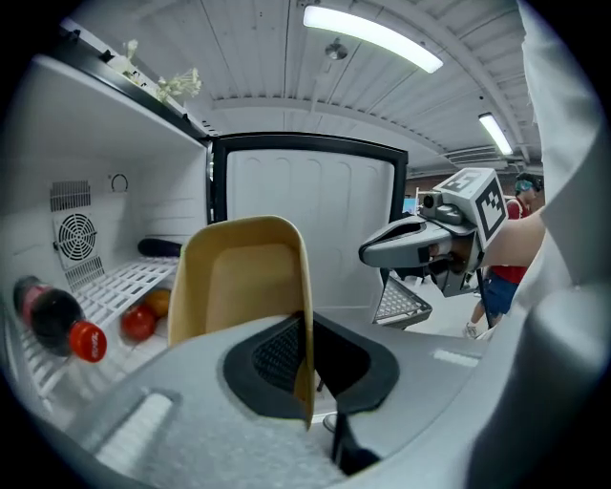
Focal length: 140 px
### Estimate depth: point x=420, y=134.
around 222.9 cm

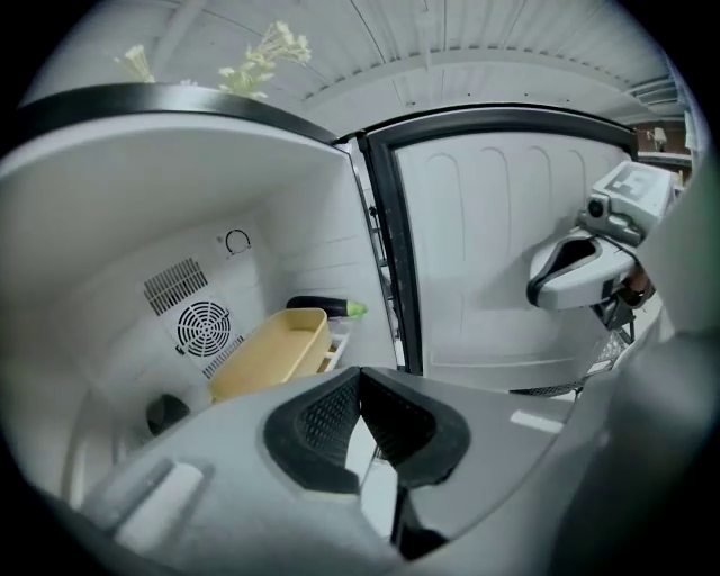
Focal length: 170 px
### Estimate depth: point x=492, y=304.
around 20.9 cm

